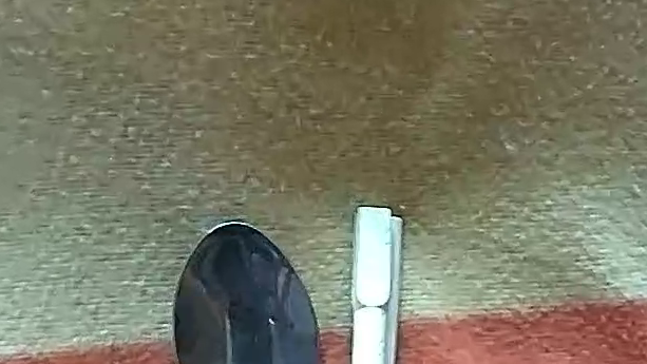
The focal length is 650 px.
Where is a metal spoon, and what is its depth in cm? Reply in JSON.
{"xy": [247, 329], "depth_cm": 12.6}
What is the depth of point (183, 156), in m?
0.127
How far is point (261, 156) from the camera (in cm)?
13.0
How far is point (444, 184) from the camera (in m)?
0.137
